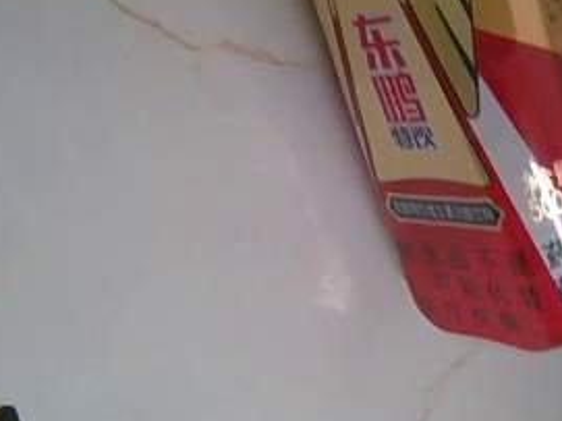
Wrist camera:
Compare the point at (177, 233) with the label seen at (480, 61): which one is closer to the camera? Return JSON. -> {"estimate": "label seen at (480, 61)"}
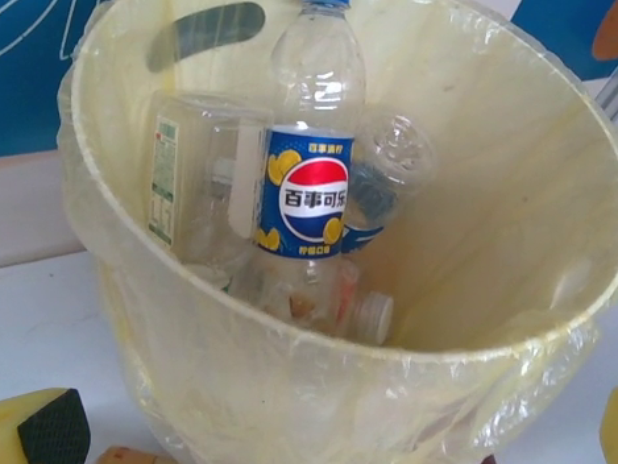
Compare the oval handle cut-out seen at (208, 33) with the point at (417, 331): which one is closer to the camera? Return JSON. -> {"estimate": "oval handle cut-out seen at (208, 33)"}
